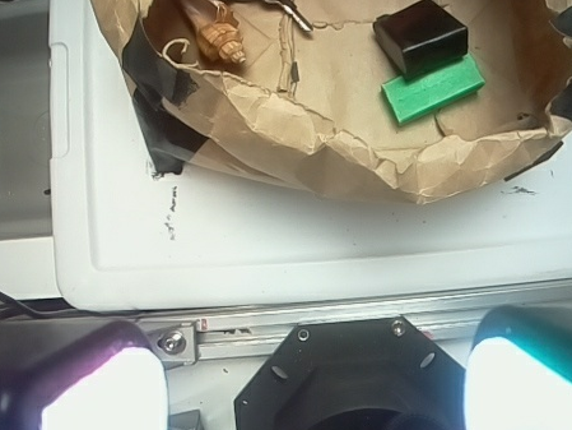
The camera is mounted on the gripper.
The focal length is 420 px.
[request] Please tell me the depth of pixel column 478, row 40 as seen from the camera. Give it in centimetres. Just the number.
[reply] 27.6
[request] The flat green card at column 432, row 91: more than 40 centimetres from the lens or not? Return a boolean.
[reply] false
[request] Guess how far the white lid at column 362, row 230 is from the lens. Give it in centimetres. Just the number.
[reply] 28.0
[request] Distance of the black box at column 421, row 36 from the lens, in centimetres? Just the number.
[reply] 24.4
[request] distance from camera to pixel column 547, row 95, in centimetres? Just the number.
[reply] 25.0
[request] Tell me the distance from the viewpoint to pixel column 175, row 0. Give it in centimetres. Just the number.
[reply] 28.6
